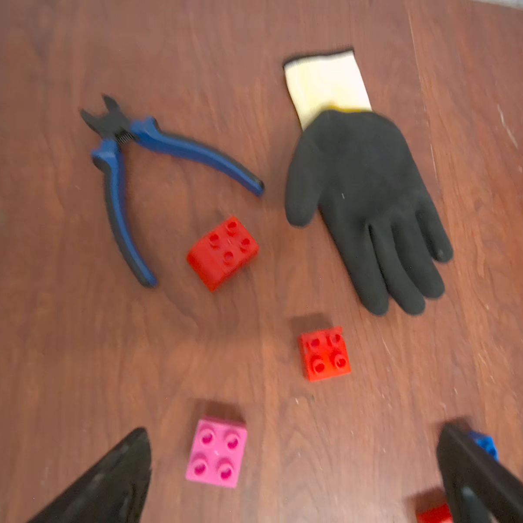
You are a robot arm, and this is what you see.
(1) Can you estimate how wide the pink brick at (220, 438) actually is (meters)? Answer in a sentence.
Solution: Side to side, the width of the pink brick at (220, 438) is about 0.032 meters.
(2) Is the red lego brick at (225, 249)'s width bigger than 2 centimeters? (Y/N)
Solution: Y
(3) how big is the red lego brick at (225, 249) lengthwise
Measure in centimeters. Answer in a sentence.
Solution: The estimate for the length of the red lego brick at (225, 249) is 4.8 centimeters.
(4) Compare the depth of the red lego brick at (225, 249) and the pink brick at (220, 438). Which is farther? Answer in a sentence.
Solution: Of the red lego brick at (225, 249) and the pink brick at (220, 438), the camera is farther from the red lego brick.
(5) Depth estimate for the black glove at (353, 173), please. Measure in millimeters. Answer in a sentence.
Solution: Relative to the camera, the black glove at (353, 173) sits at a depth of 248 millimeters.
